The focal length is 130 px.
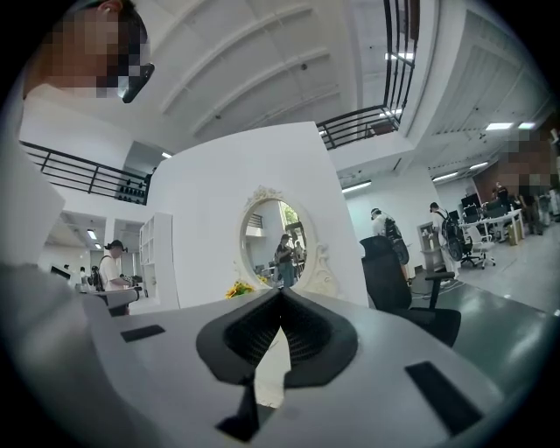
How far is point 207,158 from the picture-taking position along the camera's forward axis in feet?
4.321

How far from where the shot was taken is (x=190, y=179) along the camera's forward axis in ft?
4.700

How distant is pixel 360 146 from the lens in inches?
78.12

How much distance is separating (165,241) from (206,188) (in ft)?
3.128

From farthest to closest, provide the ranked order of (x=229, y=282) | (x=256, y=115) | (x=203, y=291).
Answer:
1. (x=256, y=115)
2. (x=203, y=291)
3. (x=229, y=282)

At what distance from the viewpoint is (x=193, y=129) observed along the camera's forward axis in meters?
3.657

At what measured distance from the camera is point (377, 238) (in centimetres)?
96.8

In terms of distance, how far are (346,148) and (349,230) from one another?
7.228 ft

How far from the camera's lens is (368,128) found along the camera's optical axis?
83.71 inches

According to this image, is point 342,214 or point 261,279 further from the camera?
point 261,279

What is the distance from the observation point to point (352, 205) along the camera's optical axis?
10.335ft

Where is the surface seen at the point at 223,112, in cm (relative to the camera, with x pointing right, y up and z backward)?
(-192.1, 374.9, -346.1)

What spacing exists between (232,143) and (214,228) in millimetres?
846

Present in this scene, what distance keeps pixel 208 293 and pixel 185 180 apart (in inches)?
56.91

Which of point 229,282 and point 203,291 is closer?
point 229,282

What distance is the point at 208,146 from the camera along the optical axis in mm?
1364

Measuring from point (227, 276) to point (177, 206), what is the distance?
4.259 ft

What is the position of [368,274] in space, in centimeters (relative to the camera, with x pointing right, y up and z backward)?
(69.6, -40.0, -89.6)

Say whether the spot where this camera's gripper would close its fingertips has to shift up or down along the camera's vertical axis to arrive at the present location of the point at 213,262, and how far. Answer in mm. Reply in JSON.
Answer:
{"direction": "down", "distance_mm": 279}

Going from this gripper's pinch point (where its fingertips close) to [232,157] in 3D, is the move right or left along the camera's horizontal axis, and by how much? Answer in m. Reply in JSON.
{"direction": "left", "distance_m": 0.442}

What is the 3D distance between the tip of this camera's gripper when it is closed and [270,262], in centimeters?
75.2

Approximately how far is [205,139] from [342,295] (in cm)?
604.8

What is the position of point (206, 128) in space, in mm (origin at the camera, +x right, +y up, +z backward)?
(-2698, 3461, -3791)

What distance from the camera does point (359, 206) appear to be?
3074 millimetres

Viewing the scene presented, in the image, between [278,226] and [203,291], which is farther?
[203,291]

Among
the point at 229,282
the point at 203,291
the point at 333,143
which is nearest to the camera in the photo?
the point at 229,282

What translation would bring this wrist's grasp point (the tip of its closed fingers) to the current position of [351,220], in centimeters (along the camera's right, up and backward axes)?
(38.2, 6.8, -54.7)
